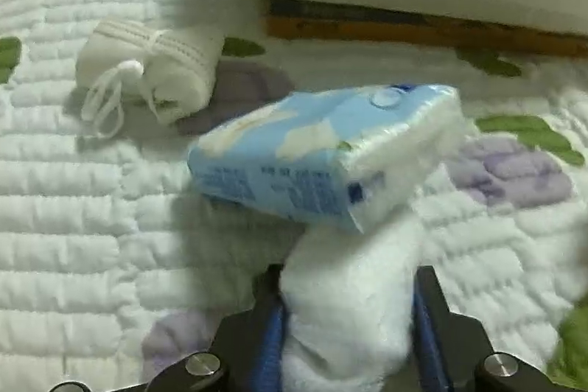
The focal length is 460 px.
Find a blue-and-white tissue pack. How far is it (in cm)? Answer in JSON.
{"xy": [331, 156], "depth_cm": 10.0}
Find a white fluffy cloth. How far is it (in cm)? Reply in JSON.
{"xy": [345, 326], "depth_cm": 9.4}
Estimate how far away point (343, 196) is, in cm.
9.9
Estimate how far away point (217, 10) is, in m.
0.210
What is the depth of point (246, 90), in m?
0.178
